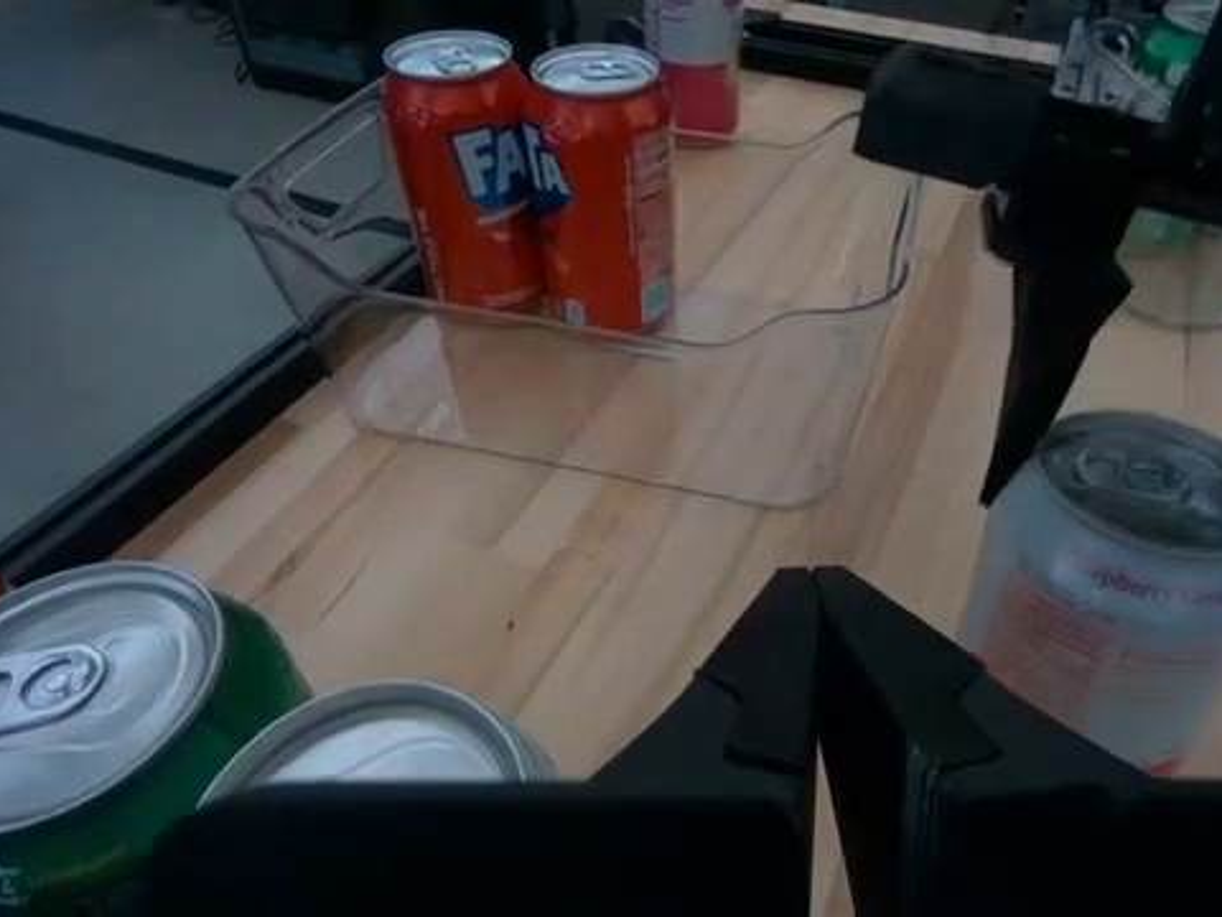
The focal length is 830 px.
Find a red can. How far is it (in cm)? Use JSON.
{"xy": [454, 87], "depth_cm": 33.5}
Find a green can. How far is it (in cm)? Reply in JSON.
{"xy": [92, 696], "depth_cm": 14.2}
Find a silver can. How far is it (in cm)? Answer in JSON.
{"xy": [1126, 582], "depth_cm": 17.3}
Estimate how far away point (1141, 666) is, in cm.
17.8
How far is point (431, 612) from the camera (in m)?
0.30
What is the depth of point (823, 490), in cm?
35.0
